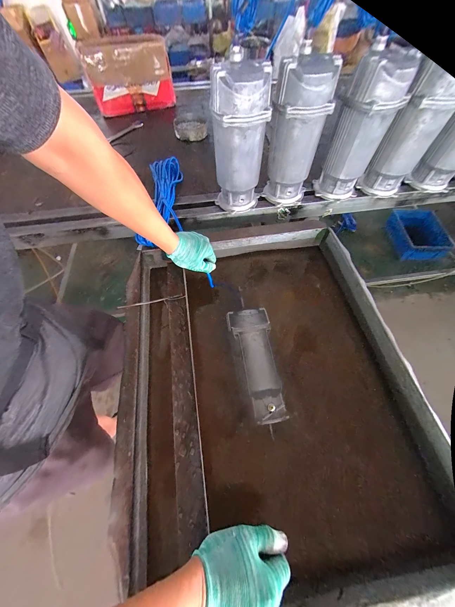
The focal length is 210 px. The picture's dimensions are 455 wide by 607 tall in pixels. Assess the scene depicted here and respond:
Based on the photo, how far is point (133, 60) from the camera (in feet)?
2.928

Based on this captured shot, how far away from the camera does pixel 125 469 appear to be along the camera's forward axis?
36.0 cm

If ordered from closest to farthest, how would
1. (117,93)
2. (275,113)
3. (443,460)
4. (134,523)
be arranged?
(134,523)
(443,460)
(275,113)
(117,93)

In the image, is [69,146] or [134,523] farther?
[134,523]

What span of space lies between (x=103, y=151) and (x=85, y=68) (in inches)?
43.66

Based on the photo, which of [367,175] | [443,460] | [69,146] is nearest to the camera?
[69,146]

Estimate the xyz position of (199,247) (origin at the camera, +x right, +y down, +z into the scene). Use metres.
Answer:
(-0.066, -0.134, 0.502)

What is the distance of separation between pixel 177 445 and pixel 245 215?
62.6cm

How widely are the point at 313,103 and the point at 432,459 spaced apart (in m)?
0.752

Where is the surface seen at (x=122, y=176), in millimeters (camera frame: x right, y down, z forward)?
(-155, -189, 312)

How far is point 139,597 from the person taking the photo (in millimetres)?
208

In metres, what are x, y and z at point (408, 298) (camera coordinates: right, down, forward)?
(1.251, -0.038, 1.449)

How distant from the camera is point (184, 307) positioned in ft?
1.632

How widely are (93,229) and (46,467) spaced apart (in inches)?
23.28

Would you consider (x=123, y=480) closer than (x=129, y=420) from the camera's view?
Yes

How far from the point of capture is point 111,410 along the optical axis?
3.674 ft

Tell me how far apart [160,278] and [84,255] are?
4.018 feet

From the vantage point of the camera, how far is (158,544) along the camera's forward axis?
0.383 metres

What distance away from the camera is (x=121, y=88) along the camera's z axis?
35.99 inches

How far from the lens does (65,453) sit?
39.3 cm

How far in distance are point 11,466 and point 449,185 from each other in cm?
125.8

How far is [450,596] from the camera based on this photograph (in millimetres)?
297

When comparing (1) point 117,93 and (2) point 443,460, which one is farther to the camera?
(1) point 117,93
